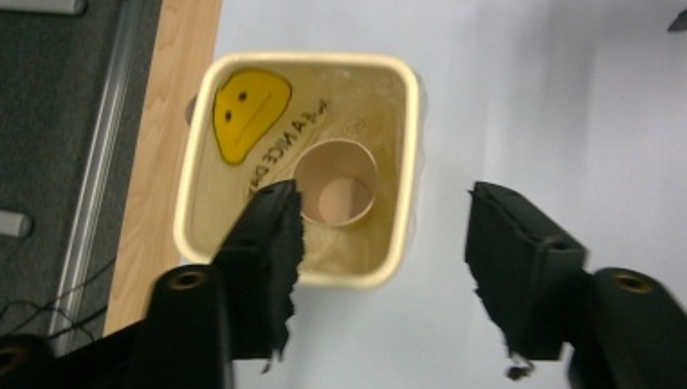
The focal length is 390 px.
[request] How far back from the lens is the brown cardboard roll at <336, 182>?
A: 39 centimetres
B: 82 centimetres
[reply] A
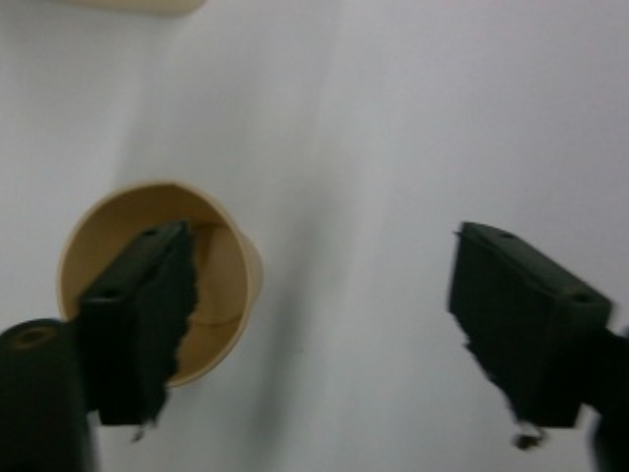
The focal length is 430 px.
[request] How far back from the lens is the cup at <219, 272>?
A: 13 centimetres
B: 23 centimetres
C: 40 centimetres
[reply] B
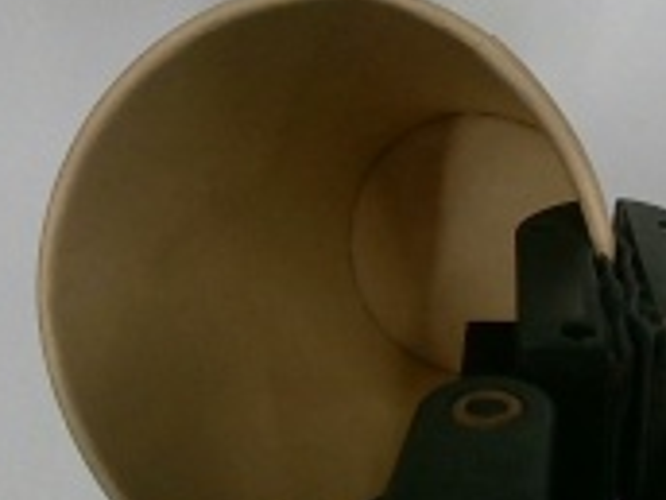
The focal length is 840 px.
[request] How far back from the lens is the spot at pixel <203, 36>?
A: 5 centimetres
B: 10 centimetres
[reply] B
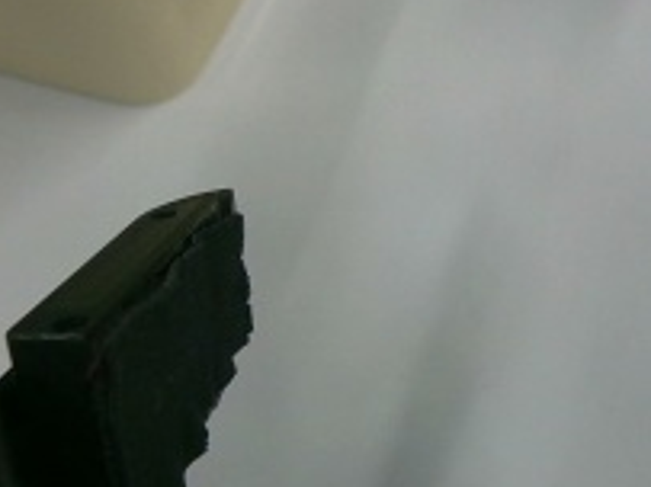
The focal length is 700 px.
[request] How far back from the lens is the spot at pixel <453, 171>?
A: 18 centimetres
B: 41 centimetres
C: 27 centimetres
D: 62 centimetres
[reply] C
